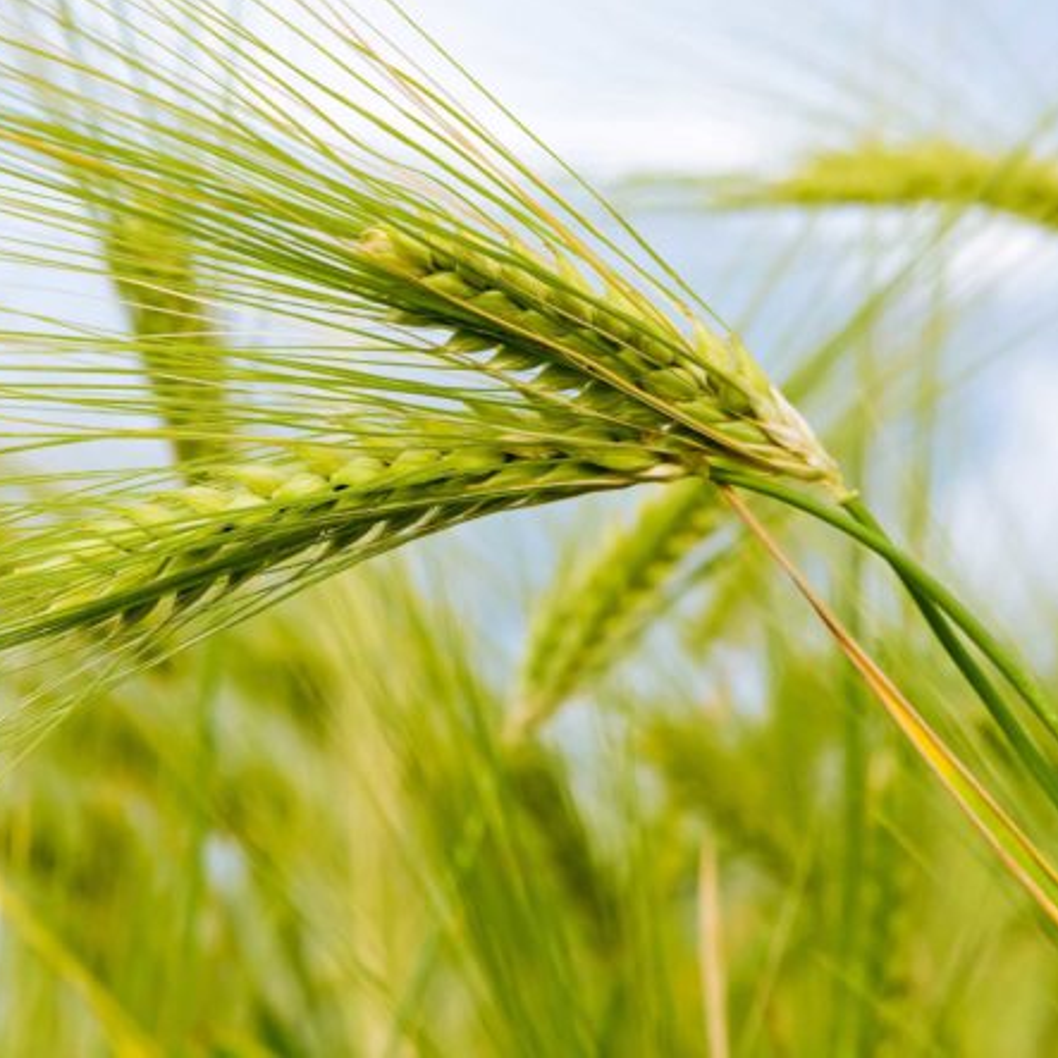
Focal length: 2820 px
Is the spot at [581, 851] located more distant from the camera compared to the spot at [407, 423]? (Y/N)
Y
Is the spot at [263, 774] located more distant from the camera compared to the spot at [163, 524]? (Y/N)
Y
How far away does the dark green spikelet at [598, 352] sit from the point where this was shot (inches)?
15 in
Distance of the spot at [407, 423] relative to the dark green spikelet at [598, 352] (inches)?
1 in
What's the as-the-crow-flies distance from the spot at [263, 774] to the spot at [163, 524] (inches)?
10 in
